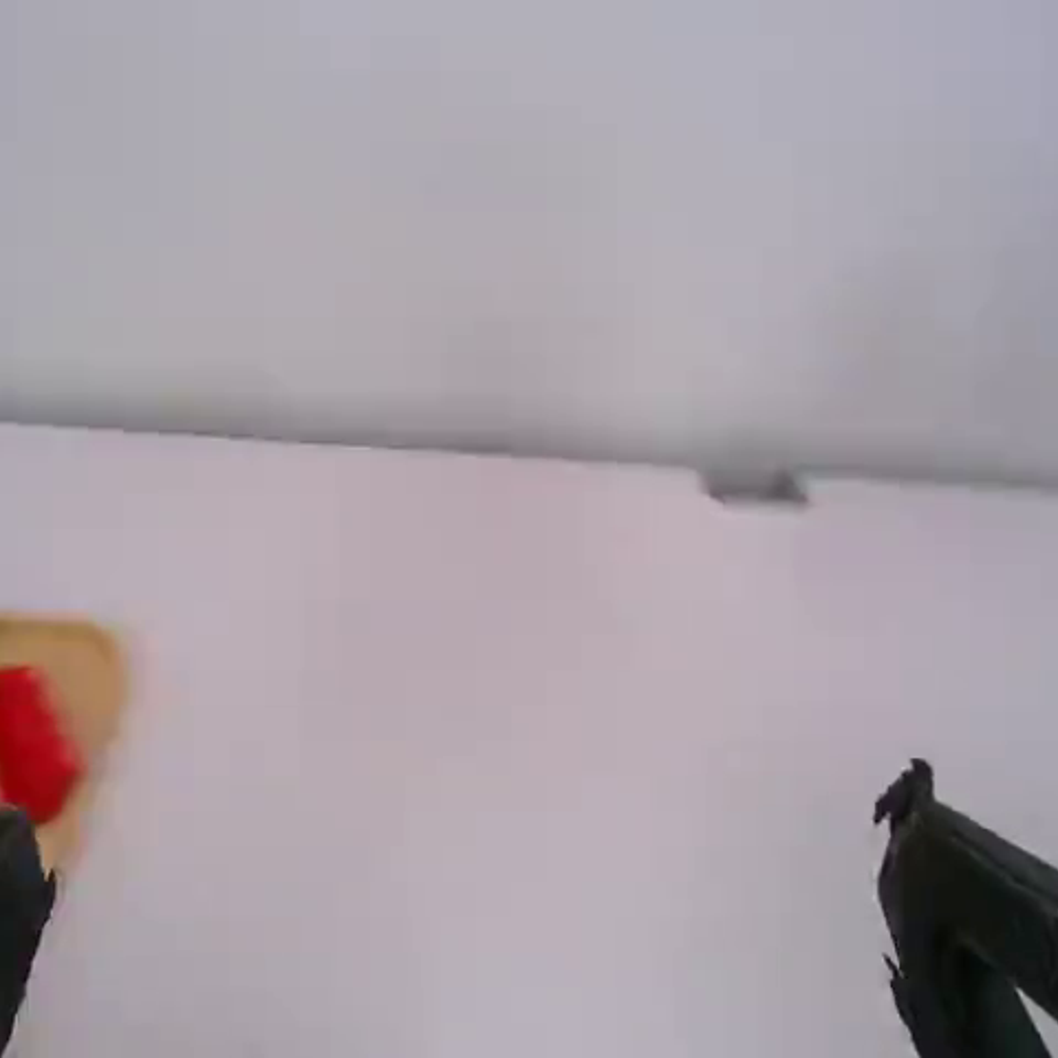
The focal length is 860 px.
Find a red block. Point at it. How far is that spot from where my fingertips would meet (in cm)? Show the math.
Where the fingertips would meet: at (464, 849), depth ≈ 9.5 cm
Red block: at (31, 754), depth ≈ 35.2 cm
Forward = object depth − fingertip depth = 35.2 − 9.5 = 25.7 cm
Right of the fingertips ≈ -17.7 cm
Down from the fingertips ≈ 5.5 cm
Total distance = √(forward² + right² + down²) = √(25.7² + (-17.7)² + 5.5²) = 31.7 cm
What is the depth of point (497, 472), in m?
0.548
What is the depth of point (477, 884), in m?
0.360
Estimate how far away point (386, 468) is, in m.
0.544
